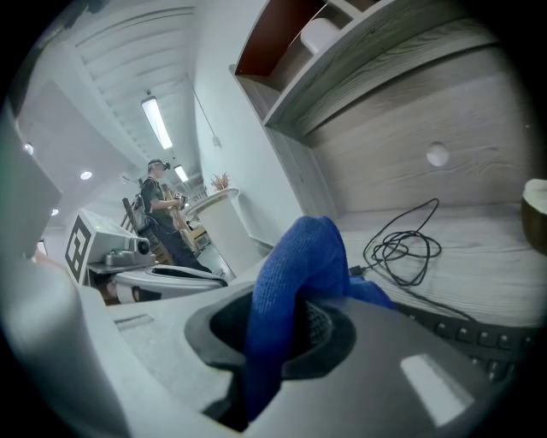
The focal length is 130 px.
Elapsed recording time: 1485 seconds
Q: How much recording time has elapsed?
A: 1485 seconds
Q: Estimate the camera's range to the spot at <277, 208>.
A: 86.8 cm
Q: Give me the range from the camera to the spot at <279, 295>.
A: 7.1 cm
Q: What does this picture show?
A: It shows a close, wide-angle view of a gripper with a blue cloth at a desk, with a person standing in the room behind.
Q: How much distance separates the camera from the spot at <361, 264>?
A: 18.1 cm
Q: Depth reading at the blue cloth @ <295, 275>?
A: 7.9 cm
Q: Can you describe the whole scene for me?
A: A gripper is holding a blue cloth over a pale desk, with a tangled black cable and a dark keyboard nearby. Shelves rise above the desk on the right. In the background on the left, a person in dark clothes and a cap stands in a bright white room with ceiling lights.
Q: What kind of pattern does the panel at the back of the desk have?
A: It has a greyish wood-grain pattern.
